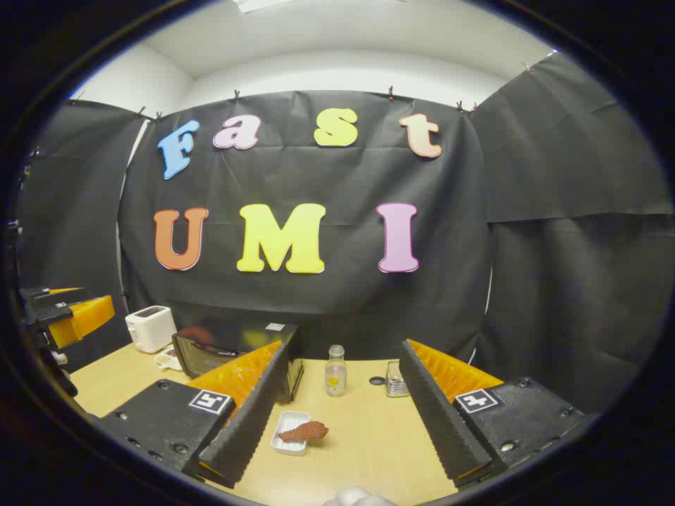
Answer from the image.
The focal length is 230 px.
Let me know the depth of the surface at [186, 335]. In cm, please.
Roughly 50.3 cm from the viewpoint.

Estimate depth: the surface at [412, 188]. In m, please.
Its depth is about 0.840 m.

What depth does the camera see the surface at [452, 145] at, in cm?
82.1 cm or so.

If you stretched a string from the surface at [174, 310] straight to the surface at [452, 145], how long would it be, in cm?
157.4 cm or so.

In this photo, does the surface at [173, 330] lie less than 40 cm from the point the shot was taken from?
No

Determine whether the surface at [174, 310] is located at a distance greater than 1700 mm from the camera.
No

